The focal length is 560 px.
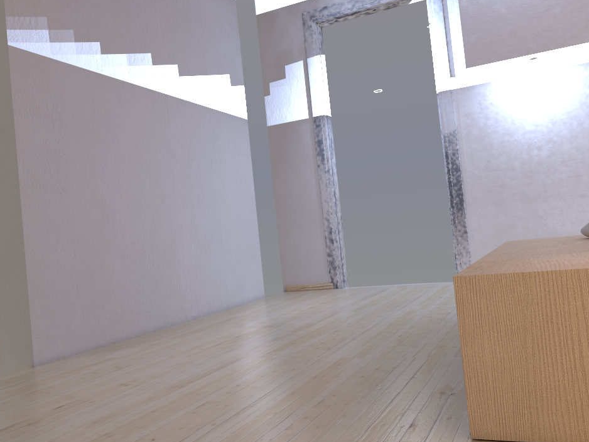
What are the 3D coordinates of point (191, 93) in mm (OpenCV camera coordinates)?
(-638, -794, 3449)

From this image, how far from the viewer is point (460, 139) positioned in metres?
3.79

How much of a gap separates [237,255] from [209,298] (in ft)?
1.48

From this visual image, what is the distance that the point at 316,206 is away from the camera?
423 centimetres

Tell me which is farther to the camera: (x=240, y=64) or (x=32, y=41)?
(x=240, y=64)

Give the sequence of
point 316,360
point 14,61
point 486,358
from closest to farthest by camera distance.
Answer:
point 486,358, point 316,360, point 14,61

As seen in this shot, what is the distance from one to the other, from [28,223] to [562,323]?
6.64ft

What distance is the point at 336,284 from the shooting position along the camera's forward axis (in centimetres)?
416

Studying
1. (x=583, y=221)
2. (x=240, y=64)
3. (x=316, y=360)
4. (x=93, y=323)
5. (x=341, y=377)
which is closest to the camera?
(x=341, y=377)

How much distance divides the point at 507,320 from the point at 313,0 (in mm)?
3708

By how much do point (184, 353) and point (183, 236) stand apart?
114cm

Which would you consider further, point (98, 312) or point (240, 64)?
point (240, 64)

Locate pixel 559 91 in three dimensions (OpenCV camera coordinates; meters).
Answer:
(1.67, -0.81, 3.54)

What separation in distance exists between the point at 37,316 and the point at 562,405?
1981mm

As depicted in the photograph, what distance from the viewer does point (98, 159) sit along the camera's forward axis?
8.73 feet

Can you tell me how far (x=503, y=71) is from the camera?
12.0 ft

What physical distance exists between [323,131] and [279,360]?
8.49ft

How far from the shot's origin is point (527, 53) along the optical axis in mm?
3404

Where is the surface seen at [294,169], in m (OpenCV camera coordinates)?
(0.00, -0.40, 4.30)

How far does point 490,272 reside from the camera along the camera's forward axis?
3.49 ft

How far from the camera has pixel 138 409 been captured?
1460 mm

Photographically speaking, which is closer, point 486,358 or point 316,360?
point 486,358

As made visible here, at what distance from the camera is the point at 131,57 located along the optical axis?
2958 mm
